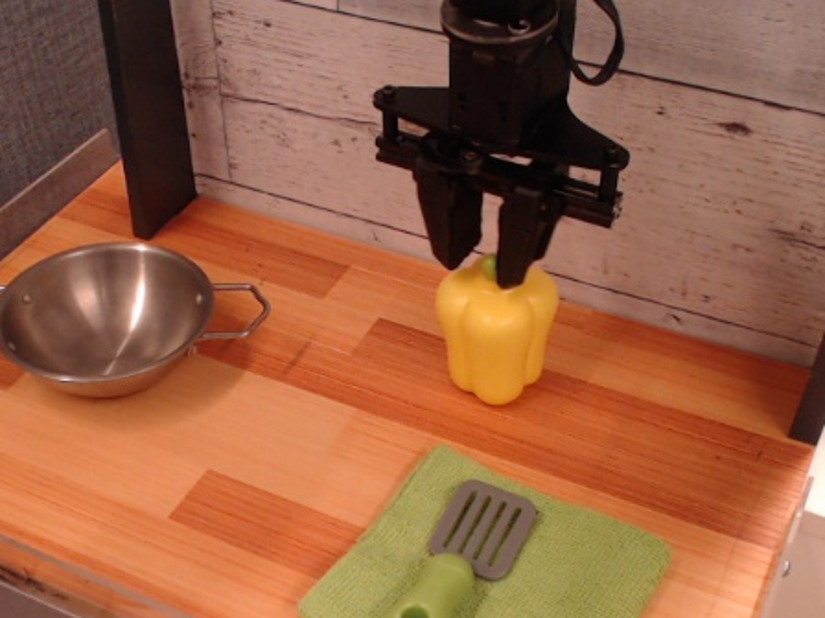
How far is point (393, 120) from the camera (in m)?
0.440
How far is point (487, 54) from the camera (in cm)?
37.4
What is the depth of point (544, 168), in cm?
41.6
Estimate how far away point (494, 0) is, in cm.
36.8
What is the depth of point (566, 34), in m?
0.406
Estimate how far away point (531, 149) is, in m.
0.406
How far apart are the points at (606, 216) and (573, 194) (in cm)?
1.5
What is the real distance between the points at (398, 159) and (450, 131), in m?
0.037
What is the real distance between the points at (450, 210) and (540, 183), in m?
0.042
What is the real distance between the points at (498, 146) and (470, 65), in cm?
3.2
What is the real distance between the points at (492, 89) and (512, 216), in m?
0.051
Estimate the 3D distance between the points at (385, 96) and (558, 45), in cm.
6.9
